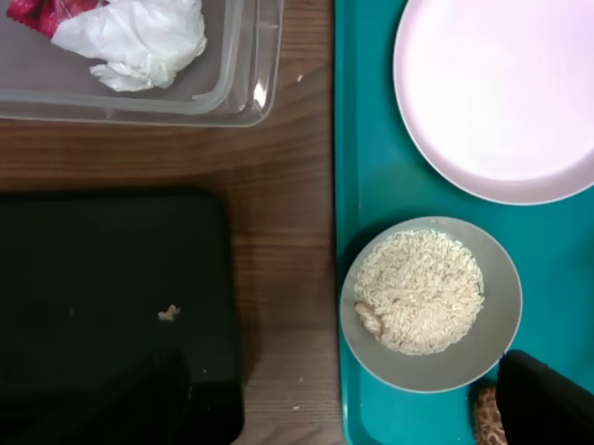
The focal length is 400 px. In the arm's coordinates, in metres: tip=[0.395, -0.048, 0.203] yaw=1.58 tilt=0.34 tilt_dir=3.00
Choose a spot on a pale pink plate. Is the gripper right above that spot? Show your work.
Pale pink plate: pixel (530, 92)
Going straight down, the gripper lands at: (329, 236)
Gap right in the picture ≈ 0.144 m
Gap up in the picture ≈ 0.107 m
Picture right, in the arm's axes = (cos(yaw), sin(yaw)) = (cos(1.58), sin(1.58)) = (-0.009, 1.000)
Picture up, in the arm's axes = (-sin(yaw), cos(yaw)) = (-1.000, -0.009)
Move = gap right × picture right + gap up × picture up = 0.144 × (-0.009, 1.000) + 0.107 × (-1.000, -0.009) = (-0.108, 0.143) m
Target = tip + move = (0.395, -0.048) + (-0.108, 0.143) = (0.287, 0.095) m
Length of the move = √((-0.108)² + 0.143²) = 0.179 m
Lined up (within 0.02 m)? 0.179 ≥ 0.02, so no
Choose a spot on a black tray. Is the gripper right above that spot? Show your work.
Black tray: pixel (73, 272)
Going straight down, the gripper lands at: (329, 236)
Gap right in the picture ≈ -0.187 m
Gap up in the picture ≈ -0.026 m
Picture right, in the arm's axes = (cos(yaw), sin(yaw)) = (cos(1.58), sin(1.58)) = (-0.009, 1.000)
Picture up, in the arm's axes = (-sin(yaw), cos(yaw)) = (-1.000, -0.009)
Move = gap right × picture right + gap up × picture up = -0.187 × (-0.009, 1.000) + (-0.026) × (-1.000, -0.009) = (0.028, -0.187) m
Target = tip + move = (0.395, -0.048) + (0.028, -0.187) = (0.423, -0.235) m
Length of the move = √(0.028² + (-0.187)²) = 0.189 m
Lined up (within 0.02 m)? 0.189 ≥ 0.02, so no
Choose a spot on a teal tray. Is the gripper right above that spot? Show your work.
Teal tray: pixel (363, 124)
Going straight down, the gripper lands at: (329, 236)
Gap right in the picture ≈ 0.024 m
Gap up in the picture ≈ 0.082 m
Picture right, in the arm's axes = (cos(yaw), sin(yaw)) = (cos(1.58), sin(1.58)) = (-0.009, 1.000)
Picture up, in the arm's axes = (-sin(yaw), cos(yaw)) = (-1.000, -0.009)
Move = gap right × picture right + gap up × picture up = 0.024 × (-0.009, 1.000) + 0.082 × (-1.000, -0.009) = (-0.082, 0.023) m
Target = tip + move = (0.395, -0.048) + (-0.082, 0.023) = (0.313, -0.025) m
Length of the move = √((-0.082)² + 0.023²) = 0.085 m
Lined up (within 0.02 m)? 0.085 ≥ 0.02, so no
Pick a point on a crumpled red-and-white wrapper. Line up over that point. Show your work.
Crumpled red-and-white wrapper: pixel (135, 31)
Going straight down, the gripper lands at: (329, 236)
Gap right in the picture ≈ -0.116 m
Gap up in the picture ≈ 0.129 m
Picture right, in the arm's axes = (cos(yaw), sin(yaw)) = (cos(1.58), sin(1.58)) = (-0.009, 1.000)
Picture up, in the arm's axes = (-sin(yaw), cos(yaw)) = (-1.000, -0.009)
Move = gap right × picture right + gap up × picture up = -0.116 × (-0.009, 1.000) + 0.129 × (-1.000, -0.009) = (-0.128, -0.117) m
Target = tip + move = (0.395, -0.048) + (-0.128, -0.117) = (0.267, -0.165) m
Length of the move = √((-0.128)² + (-0.117)²) = 0.173 m
Lined up before the move (within 0.02 m)? 0.173 ≥ 0.02, so no
